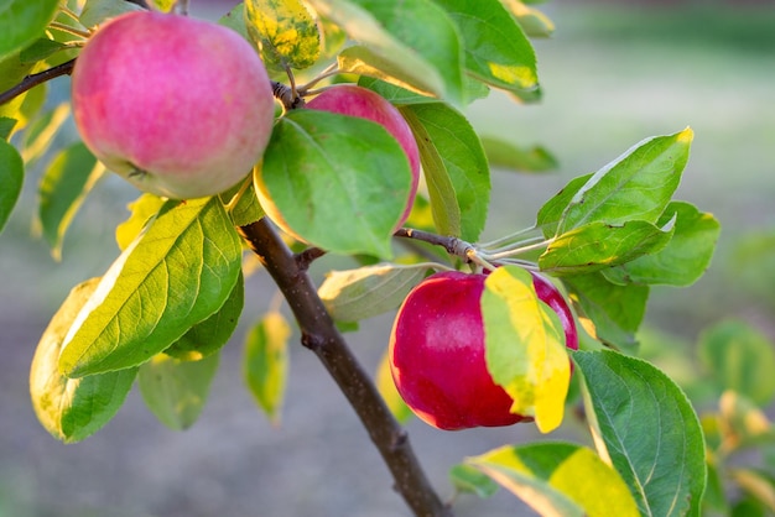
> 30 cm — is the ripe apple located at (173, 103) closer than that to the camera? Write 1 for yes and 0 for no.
0
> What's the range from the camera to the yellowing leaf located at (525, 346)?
47.6 cm
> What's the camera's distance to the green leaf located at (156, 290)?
52.8 cm
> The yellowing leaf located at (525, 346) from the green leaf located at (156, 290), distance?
14.7 cm
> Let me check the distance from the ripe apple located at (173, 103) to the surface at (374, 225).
8.0 cm
